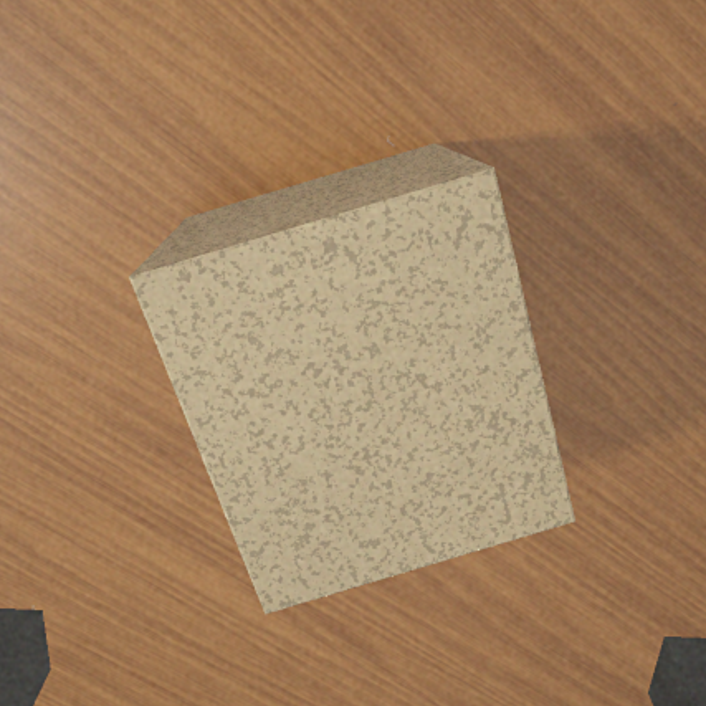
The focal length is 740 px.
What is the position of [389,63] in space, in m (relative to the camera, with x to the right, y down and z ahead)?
(0.013, -0.104, 0.264)

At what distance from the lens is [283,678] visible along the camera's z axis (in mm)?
352

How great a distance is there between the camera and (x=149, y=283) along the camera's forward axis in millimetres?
190

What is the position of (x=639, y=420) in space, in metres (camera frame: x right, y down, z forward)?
(0.123, 0.029, 0.319)

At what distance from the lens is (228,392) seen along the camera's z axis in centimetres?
20.1

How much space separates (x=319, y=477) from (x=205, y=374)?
0.142 feet

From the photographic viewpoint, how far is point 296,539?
21.7cm

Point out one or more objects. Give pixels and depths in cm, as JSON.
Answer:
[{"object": "box", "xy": [359, 372], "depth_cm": 20.1}]

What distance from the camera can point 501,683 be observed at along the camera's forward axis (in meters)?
0.361

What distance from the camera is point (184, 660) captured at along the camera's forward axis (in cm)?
34.5

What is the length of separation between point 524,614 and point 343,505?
0.176 meters

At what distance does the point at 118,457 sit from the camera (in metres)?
0.310

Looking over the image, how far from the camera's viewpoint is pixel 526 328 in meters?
0.200
